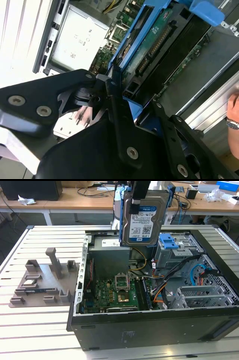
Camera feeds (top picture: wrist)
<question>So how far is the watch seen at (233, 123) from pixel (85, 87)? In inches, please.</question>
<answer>26 inches</answer>
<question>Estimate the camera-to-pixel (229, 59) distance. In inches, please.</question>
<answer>11 inches</answer>
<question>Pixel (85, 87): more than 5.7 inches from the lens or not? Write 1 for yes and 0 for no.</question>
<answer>0</answer>
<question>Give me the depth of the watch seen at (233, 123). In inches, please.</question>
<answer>22 inches</answer>
